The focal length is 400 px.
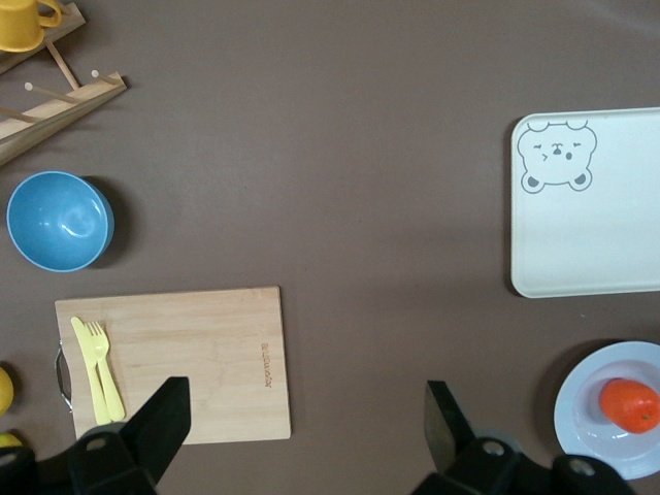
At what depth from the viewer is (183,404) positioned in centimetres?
14.4

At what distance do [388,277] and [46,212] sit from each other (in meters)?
0.49

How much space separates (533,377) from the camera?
621 mm

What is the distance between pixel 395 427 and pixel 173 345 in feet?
1.19

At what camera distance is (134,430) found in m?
0.11

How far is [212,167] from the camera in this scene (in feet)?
1.88

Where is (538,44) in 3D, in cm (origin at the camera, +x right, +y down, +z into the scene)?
(29.0, -29.2, 55.8)

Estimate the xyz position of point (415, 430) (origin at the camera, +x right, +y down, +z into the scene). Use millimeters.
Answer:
(129, 282, 628)

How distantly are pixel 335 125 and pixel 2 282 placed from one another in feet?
1.79

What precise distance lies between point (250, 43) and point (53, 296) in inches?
18.52

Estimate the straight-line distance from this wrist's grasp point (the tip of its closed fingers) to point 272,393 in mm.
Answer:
474

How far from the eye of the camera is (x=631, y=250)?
593 millimetres

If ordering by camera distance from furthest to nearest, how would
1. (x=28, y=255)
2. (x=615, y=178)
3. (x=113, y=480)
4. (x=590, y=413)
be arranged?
(x=590, y=413) → (x=615, y=178) → (x=28, y=255) → (x=113, y=480)

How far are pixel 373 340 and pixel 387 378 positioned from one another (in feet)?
0.21

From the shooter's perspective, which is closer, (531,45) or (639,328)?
(531,45)

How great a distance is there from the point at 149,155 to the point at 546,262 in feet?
1.98

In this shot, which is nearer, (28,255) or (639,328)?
(28,255)

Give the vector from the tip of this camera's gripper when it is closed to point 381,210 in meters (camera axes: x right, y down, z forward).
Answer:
(0.080, -0.122, 0.421)

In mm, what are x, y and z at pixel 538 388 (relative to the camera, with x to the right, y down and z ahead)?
(323, 214, 623)

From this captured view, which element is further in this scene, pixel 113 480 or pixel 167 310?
pixel 167 310

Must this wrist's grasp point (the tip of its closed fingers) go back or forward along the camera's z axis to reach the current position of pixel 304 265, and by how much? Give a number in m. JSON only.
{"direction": "forward", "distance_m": 0.429}

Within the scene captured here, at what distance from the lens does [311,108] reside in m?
0.56

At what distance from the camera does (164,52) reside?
55.3cm

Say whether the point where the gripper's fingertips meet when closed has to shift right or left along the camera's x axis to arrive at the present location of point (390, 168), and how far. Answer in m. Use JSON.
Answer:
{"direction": "right", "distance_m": 0.093}

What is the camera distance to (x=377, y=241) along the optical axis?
1.937ft

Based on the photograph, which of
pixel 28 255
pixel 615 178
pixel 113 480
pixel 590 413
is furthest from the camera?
pixel 590 413

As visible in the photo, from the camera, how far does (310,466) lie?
0.63 m
